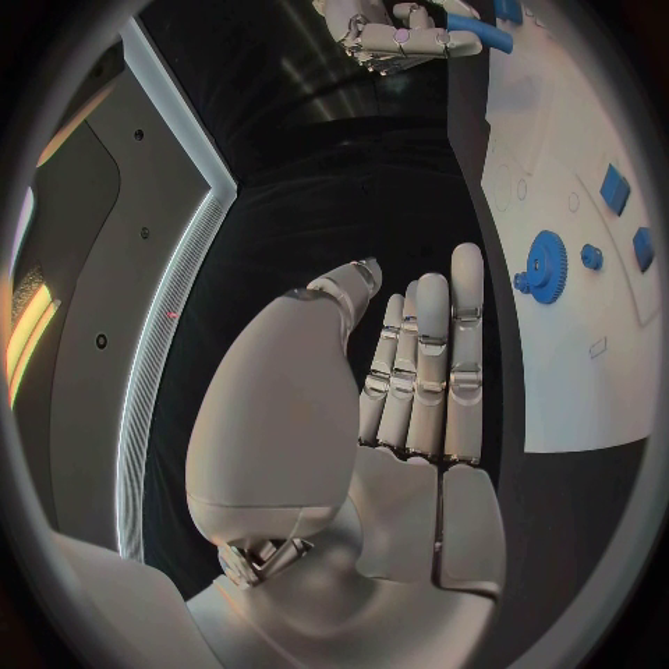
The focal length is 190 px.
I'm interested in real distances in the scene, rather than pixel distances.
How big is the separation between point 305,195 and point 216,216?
0.88 meters

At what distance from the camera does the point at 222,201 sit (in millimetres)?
1331

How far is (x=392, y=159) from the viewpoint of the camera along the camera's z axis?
878mm

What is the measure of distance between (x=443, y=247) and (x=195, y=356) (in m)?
1.34

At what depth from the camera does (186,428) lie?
791 mm

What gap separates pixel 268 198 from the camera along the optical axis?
3.785 ft

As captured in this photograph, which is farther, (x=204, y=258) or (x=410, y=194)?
(x=204, y=258)

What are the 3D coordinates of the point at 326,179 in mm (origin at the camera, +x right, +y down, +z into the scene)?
(-60, -767, 995)

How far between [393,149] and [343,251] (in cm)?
71.4

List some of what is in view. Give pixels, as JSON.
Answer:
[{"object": "gear", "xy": [541, 266]}]

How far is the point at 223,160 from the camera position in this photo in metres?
1.14

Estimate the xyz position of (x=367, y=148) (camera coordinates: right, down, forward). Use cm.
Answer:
(20.1, -97.9, 98.2)

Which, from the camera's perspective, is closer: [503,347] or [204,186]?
[503,347]

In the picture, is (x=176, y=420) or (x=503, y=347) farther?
(x=176, y=420)

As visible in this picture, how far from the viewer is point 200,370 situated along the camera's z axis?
87.6cm

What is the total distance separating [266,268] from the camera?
91.3 centimetres

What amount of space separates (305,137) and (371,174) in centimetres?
65.1

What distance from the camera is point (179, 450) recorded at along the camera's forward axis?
0.76 meters
